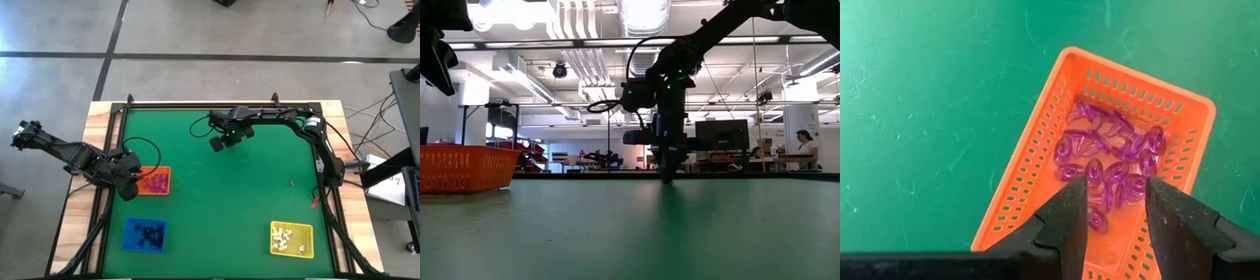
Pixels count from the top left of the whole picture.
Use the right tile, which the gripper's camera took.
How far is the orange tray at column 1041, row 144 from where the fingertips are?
12.3 cm
